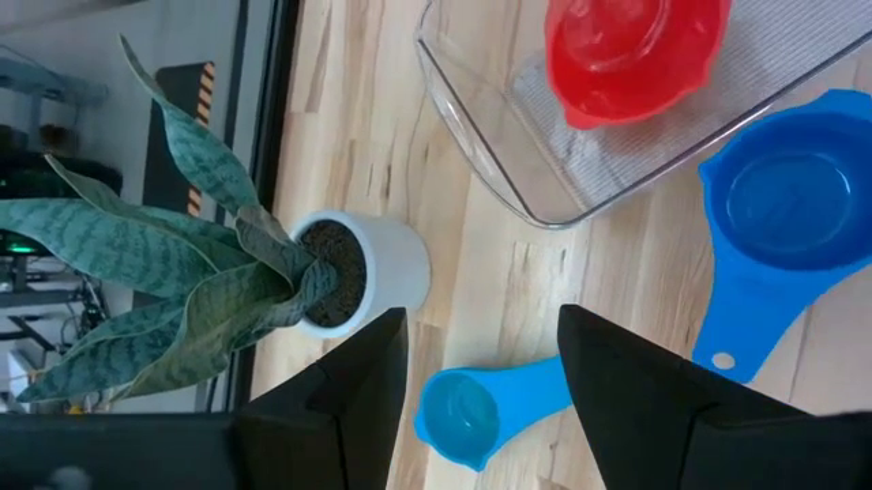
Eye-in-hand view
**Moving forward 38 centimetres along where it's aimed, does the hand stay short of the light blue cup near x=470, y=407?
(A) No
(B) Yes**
A

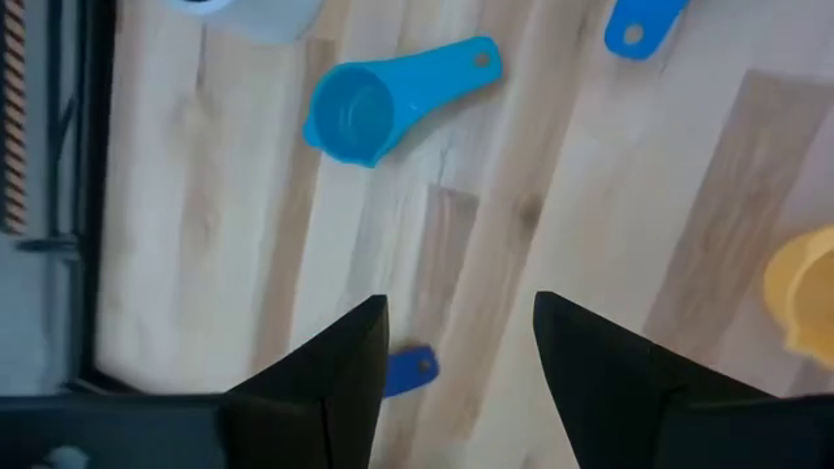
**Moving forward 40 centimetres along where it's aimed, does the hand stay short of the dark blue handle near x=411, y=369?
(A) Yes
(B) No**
B

